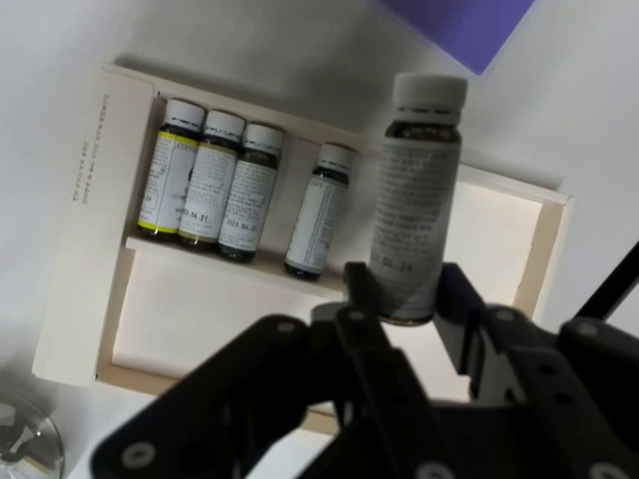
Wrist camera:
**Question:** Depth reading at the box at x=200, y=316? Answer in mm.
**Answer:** Around 304 millimetres.

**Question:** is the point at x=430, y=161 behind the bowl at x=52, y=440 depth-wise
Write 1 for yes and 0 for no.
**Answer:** 0

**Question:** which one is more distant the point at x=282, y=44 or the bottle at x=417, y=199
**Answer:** The point at x=282, y=44.

